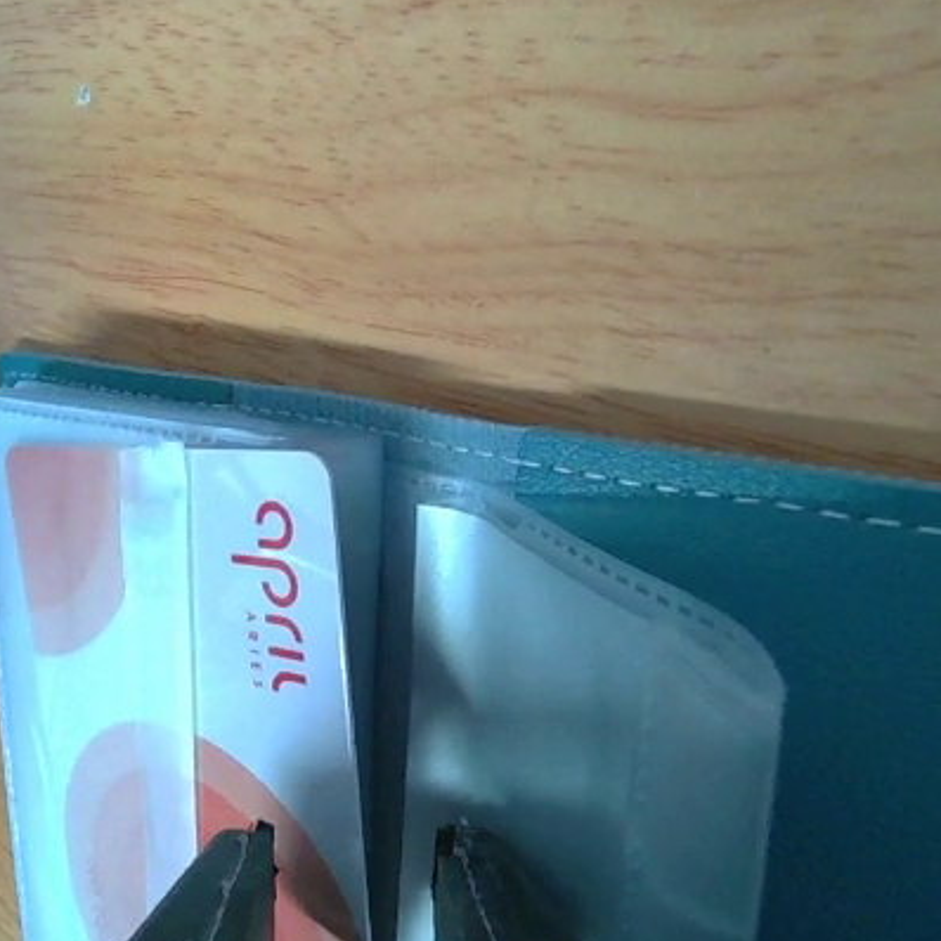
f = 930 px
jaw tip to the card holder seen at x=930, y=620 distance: 0.058 metres
